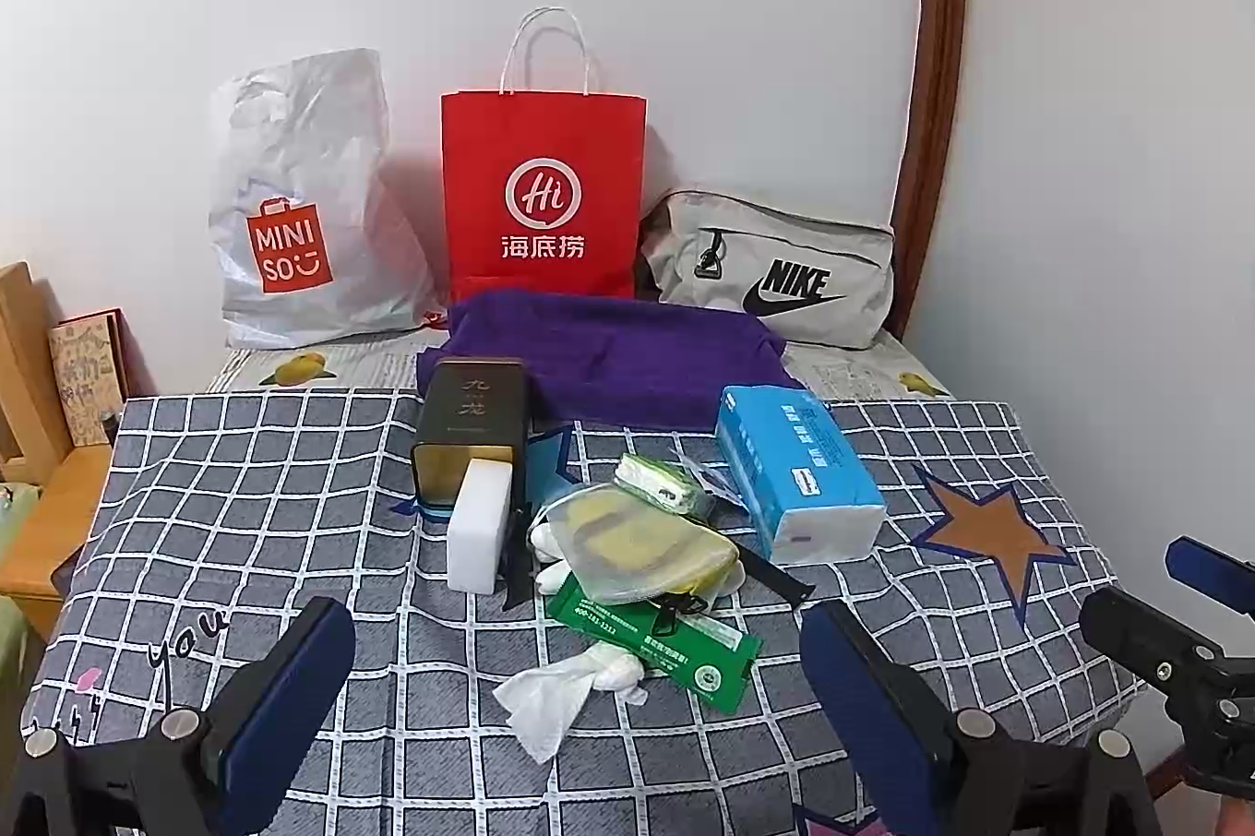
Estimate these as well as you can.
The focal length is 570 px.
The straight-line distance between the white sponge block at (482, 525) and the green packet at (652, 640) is 5 inches.
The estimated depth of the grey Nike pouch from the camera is 25 inches.
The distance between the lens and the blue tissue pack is 15 inches.
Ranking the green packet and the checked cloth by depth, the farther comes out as the checked cloth.
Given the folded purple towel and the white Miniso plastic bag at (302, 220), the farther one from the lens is the folded purple towel.
